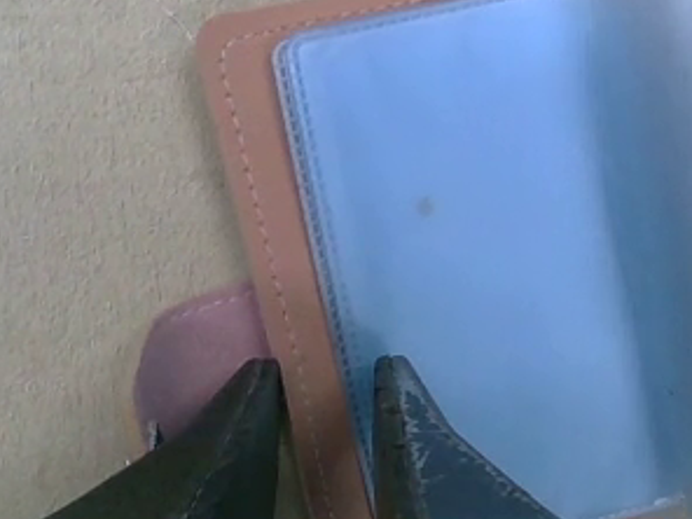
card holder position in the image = (244, 169)
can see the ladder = Nope
